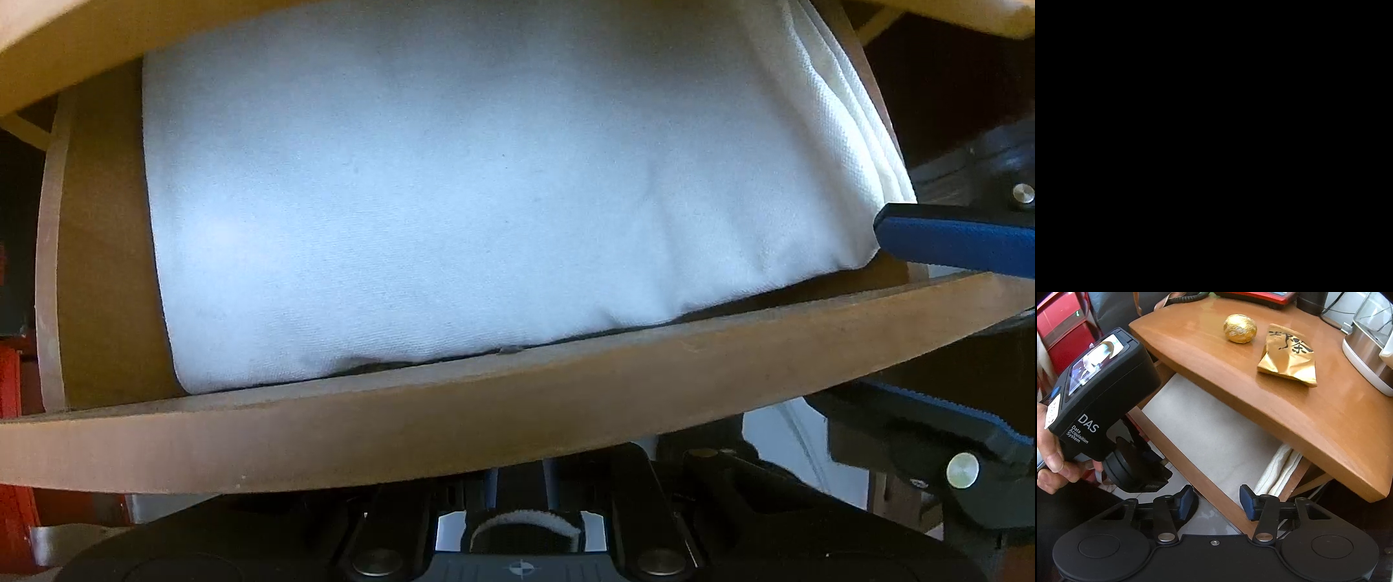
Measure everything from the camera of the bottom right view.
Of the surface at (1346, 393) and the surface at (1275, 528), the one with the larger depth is the surface at (1346, 393).
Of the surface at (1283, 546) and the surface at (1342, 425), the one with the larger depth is the surface at (1342, 425).
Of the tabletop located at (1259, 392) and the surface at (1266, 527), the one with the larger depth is the tabletop located at (1259, 392).
